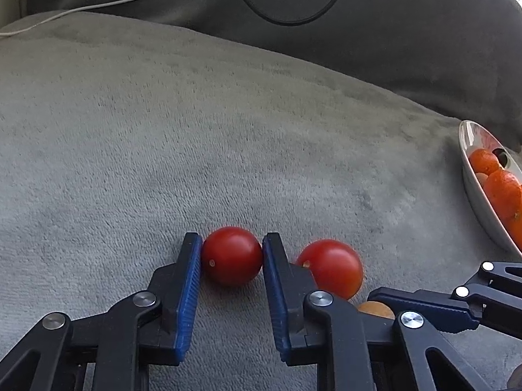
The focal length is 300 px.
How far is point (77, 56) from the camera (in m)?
0.18
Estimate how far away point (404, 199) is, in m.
0.19
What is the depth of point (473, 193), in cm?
19.7
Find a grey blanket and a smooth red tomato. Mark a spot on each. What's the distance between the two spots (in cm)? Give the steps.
Grey blanket: pixel (62, 168), depth ≈ 12.8 cm
Smooth red tomato: pixel (231, 255), depth ≈ 11.1 cm
Gap across the image ≈ 8.7 cm
Depth gap = 12.8 − 11.1 = 1.7 cm
Total distance = √(gap across the image² + depth gap²) = √(8.7² + 1.7²) = 8.9 cm
